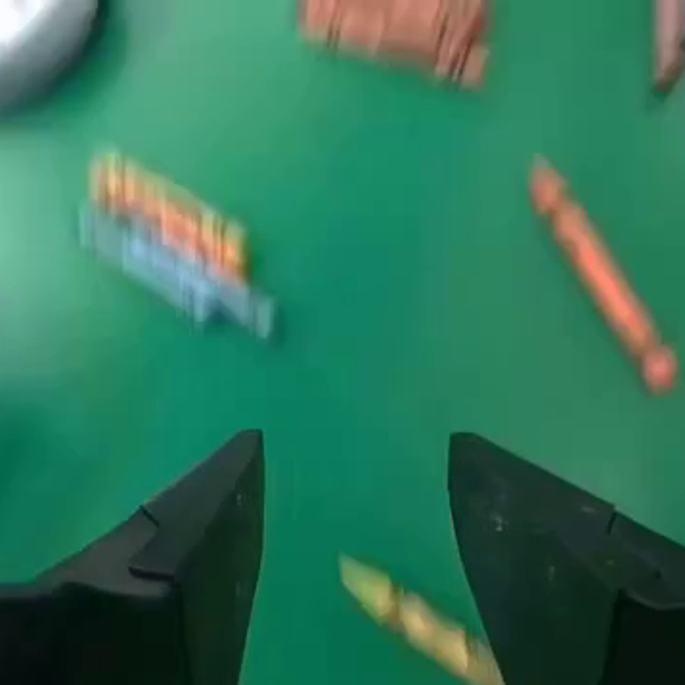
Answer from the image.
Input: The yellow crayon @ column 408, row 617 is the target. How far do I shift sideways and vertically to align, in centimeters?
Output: Right: 2 cm / down: 9 cm.
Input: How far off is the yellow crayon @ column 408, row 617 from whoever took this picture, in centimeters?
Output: Roughly 20 cm.
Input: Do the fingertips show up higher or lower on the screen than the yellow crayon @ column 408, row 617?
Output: Higher.
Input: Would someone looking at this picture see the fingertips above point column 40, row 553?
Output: Yes.
